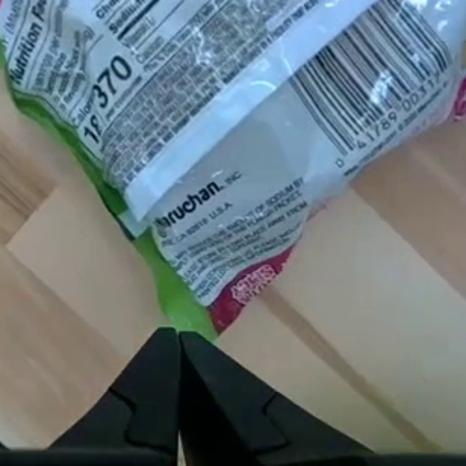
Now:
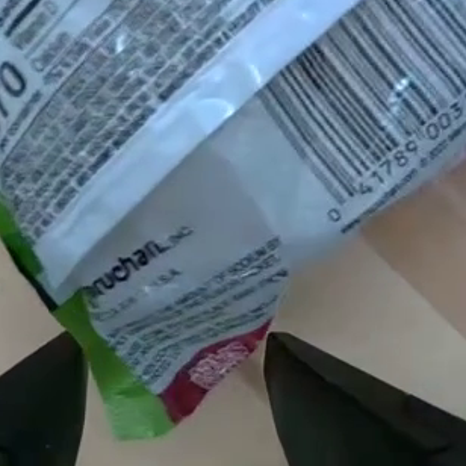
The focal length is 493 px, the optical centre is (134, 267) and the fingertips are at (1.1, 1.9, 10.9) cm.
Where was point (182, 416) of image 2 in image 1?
[224, 326]
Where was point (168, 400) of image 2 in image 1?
[214, 311]
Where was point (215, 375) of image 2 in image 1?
[250, 293]
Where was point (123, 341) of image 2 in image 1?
[185, 261]
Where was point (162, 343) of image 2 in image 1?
[213, 264]
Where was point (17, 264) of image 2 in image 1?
[106, 206]
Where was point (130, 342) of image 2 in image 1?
[190, 263]
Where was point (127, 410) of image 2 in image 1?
[182, 324]
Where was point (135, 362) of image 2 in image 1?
[193, 278]
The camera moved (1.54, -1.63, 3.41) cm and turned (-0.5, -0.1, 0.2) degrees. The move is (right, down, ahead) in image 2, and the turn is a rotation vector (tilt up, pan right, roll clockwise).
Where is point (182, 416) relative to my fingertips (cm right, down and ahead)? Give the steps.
Match in image 1: (224, 326)
Lens distortion: small
With the camera's turn undone = (224, 326) rotated by (0.5, 0.1, -0.2) degrees = (225, 321)
Parallax in y = 321 − 416 = -95 px
Pixels from centre = 321 − 267 = 54 px
Depth = (focal length × move down − pixels from centre × move ahead) ÷ parallax = (493 × (-1.63) − 54 × 3.41) ÷ (-95) = (-803.59 − 184.14) ÷ (-95) = -987.73 ÷ (-95) = 10.4 cm
Right of the camera = (x − centre x) × depth ÷ focal length = (182 − 134) × 10.4 ÷ 493 = 1.0 cm
Down from the camera = (y − centre y) × depth ÷ focal length = (416 − 267) × 10.4 ÷ 493 = 3.1 cm
Offset = (right, down, depth) − fingertips = (1.0, 3.1, 10.4) − (1.1, 1.9, 10.9) = (-0.1, 1.2, -0.5) cm
Between the fingers? maybe
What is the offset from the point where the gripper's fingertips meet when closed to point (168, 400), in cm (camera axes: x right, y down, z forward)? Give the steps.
Match in image 1: (214, 311)
Lens distortion: small
With the camera's turn undone = (214, 311) rotated by (0.5, 0.1, -0.2) degrees = (215, 306)
Parallax in y = 306 − 400 = -94 px
Pixels from centre = 306 − 267 = 39 px
Depth = (focal length × move down − pixels from centre × move ahead) ÷ parallax = (493 × (-1.63) − 39 × 3.41) ÷ (-94) = (-803.59 − 132.99) ÷ (-94) = -936.58 ÷ (-94) = 10.0 cm
Right of the camera = (x − centre x) × depth ÷ focal length = (168 − 134) × 10.0 ÷ 493 = 0.7 cm
Down from the camera = (y − centre y) × depth ÷ focal length = (400 − 267) × 10.0 ÷ 493 = 2.7 cm
Offset = (right, down, depth) − fingertips = (0.7, 2.7, 10.0) − (1.1, 1.9, 10.9) = (-0.4, 0.8, -0.9) cm
Between the fingers? yes
